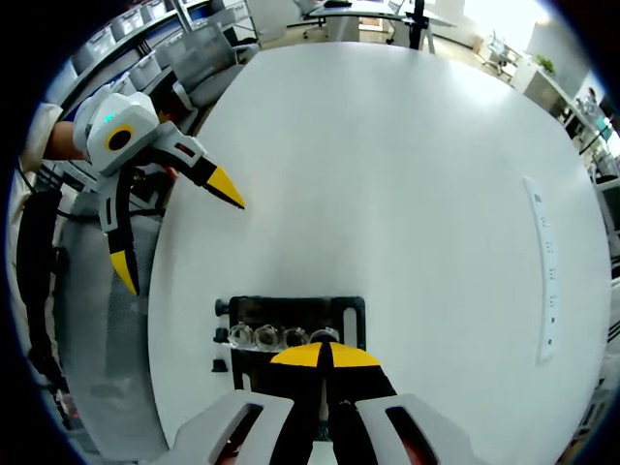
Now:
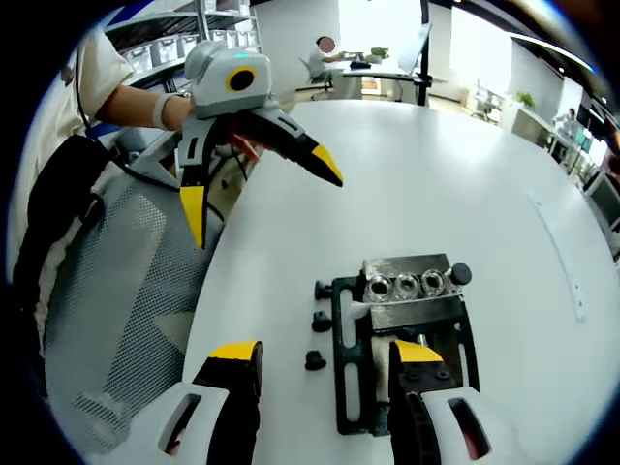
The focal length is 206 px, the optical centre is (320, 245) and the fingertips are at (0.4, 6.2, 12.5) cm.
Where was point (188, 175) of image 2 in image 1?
[112, 239]
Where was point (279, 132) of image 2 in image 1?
[177, 161]
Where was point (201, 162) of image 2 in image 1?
[117, 225]
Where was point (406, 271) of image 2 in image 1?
[273, 321]
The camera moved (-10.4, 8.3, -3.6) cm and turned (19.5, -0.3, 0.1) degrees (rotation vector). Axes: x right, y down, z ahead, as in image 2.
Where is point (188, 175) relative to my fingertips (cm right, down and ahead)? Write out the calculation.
Same point in image 1: (112, 239)
Lens distortion: too large to triangulate
Depth ~ 13.3 cm
Right of the camera ~ -10.6 cm
Down from the camera ~ -5.6 cm
Offset = (right, down, depth) - fingertips = (-10.6, -5.6, 13.3) - (0.4, 6.2, 12.5) = (-11.0, -11.8, 0.8) cm
Between the fingers? no
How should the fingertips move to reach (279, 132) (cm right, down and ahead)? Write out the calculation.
Same point in image 1: (177, 161)
Lens distortion: too large to triangulate
Depth ~ 18.9 cm
Right of the camera ~ -4.3 cm
Down from the camera ~ -11.9 cm
Offset = (right, down, depth) - fingertips = (-4.3, -11.9, 18.9) - (0.4, 6.2, 12.5) = (-4.7, -18.1, 6.4) cm
Between the fingers? no
